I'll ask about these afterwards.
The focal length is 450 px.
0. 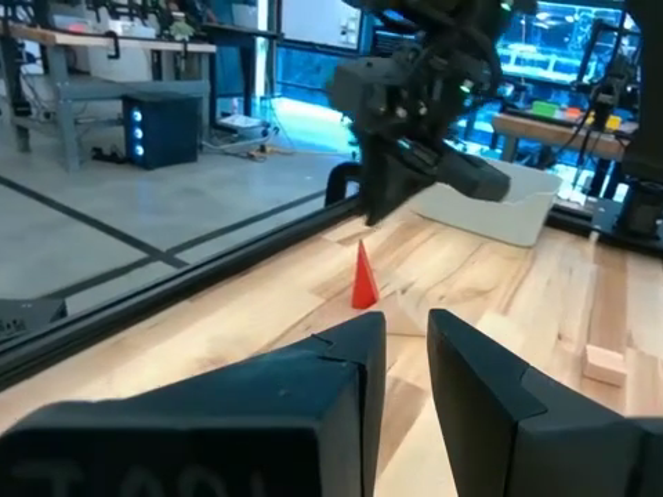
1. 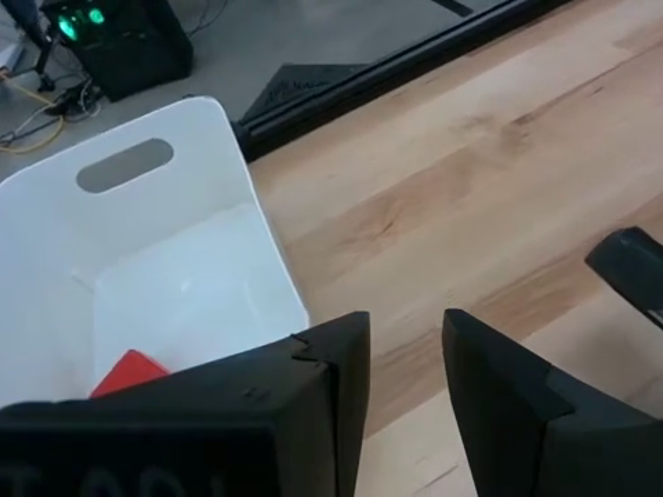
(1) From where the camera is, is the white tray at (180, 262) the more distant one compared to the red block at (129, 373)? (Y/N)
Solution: Y.
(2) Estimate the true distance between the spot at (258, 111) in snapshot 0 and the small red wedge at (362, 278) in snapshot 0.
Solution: About 4.45m.
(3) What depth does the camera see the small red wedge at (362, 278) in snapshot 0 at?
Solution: Roughly 0.43m.
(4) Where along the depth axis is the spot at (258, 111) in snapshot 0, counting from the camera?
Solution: Its depth is about 4.58m.
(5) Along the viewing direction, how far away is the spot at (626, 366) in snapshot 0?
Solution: The camera is 0.38m from the spot at (626, 366) in snapshot 0.
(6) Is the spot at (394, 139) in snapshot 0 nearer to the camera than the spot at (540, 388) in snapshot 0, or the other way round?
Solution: The spot at (540, 388) in snapshot 0, by the look of it.
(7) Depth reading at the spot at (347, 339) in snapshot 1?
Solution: I'd estimate 0.09m.
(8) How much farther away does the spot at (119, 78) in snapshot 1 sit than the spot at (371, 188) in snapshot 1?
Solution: Around 2.04m deeper.
